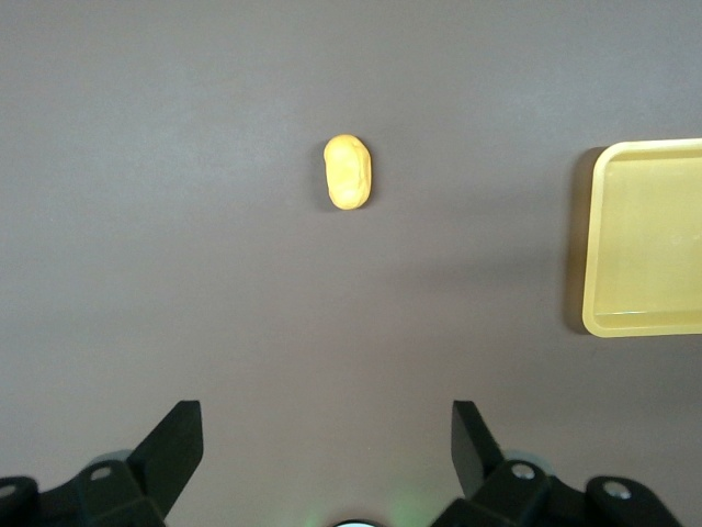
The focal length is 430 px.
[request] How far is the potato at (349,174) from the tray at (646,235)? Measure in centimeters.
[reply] about 41.5 centimetres
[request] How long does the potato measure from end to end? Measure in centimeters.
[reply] about 9.1 centimetres
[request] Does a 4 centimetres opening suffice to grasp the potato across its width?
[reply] no
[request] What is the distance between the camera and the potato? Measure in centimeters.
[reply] about 51.5 centimetres
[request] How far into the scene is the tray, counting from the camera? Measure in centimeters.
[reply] about 57.5 centimetres
